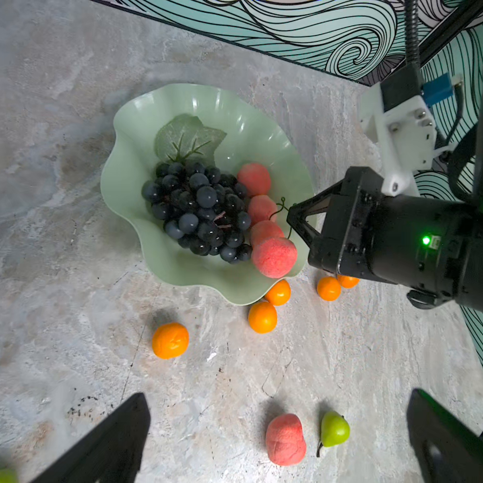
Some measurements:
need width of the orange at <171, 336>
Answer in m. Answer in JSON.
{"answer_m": 0.031}
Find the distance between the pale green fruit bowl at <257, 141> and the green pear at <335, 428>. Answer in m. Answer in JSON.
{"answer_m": 0.333}
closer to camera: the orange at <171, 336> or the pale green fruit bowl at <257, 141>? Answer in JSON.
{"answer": "orange"}
